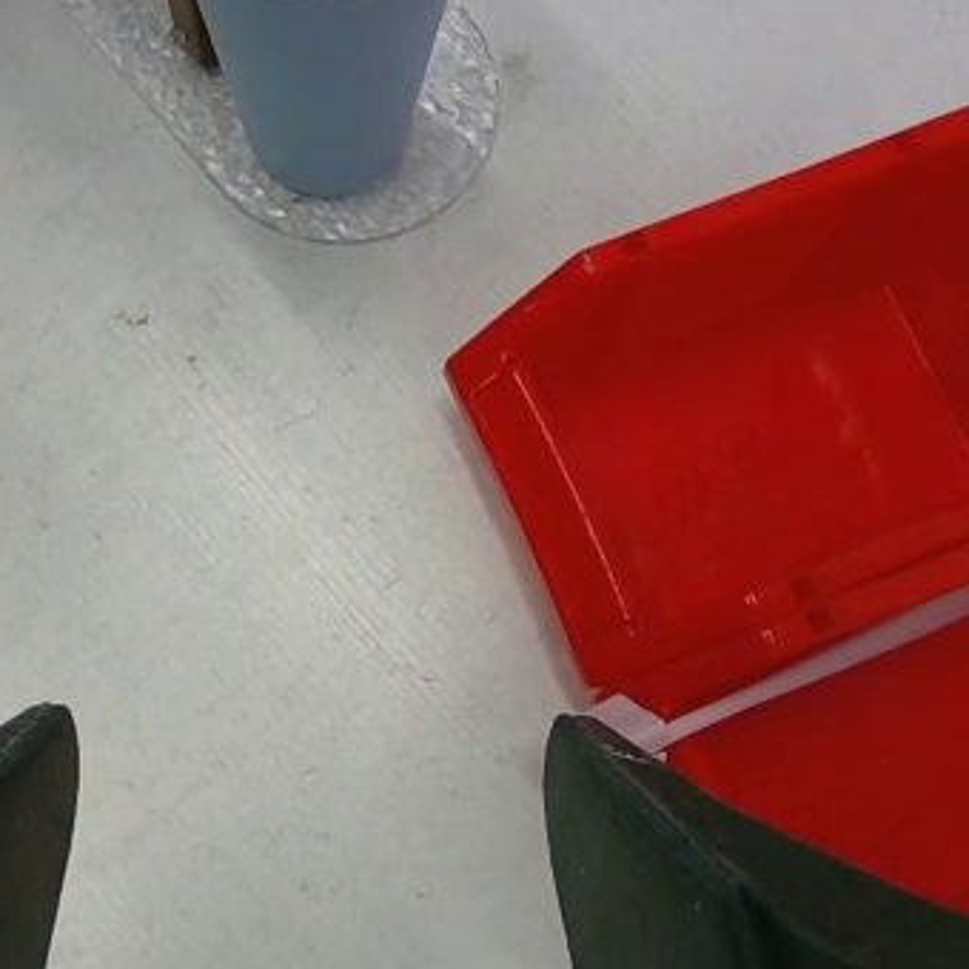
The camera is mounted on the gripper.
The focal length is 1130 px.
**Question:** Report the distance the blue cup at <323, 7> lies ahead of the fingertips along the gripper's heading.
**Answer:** 8.8 inches.

